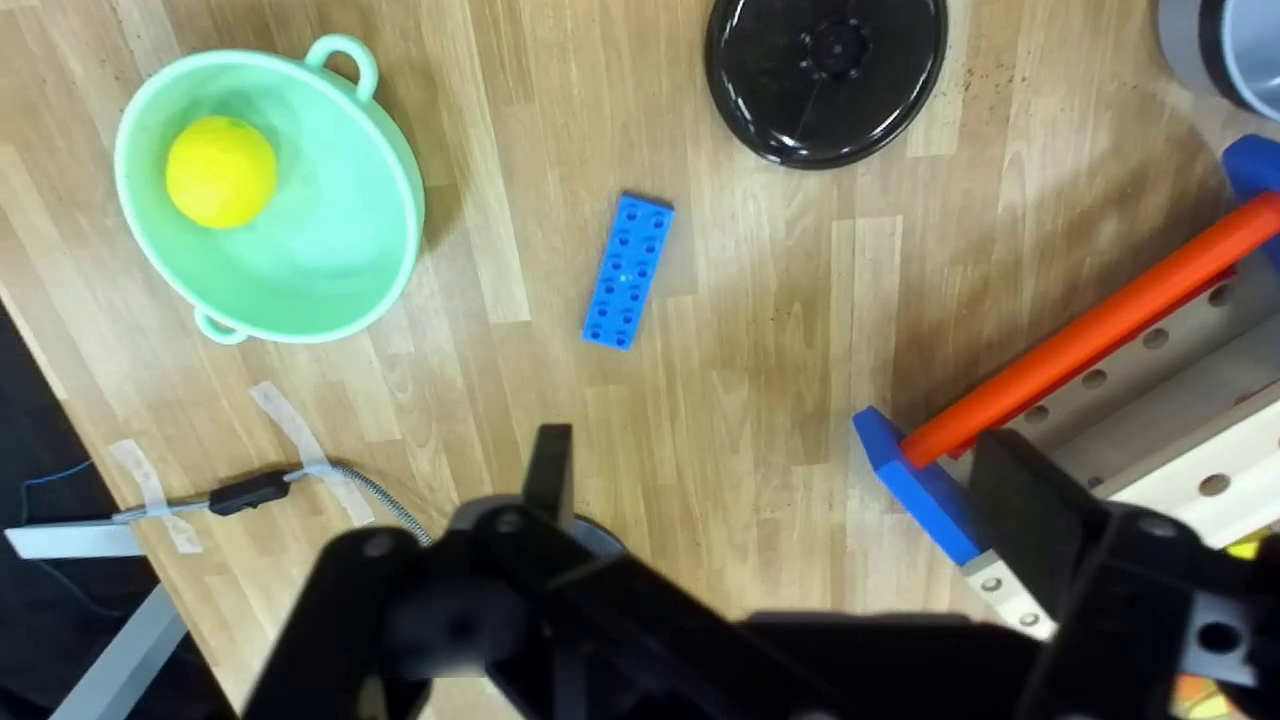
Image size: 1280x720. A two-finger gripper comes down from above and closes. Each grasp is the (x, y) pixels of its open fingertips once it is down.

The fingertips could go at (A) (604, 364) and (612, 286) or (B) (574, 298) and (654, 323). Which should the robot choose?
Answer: B

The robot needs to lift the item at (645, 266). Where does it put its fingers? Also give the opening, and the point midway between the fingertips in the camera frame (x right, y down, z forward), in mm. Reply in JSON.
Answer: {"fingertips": [[584, 259], [668, 283]], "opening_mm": 53, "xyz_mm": [-8, -57, 448]}

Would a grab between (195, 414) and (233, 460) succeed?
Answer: No

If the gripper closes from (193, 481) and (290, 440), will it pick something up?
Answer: No

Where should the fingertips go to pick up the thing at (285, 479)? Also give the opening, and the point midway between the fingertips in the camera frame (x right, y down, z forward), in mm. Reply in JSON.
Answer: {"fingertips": [[232, 446], [274, 521]], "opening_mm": 70, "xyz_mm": [-280, 88, 533]}

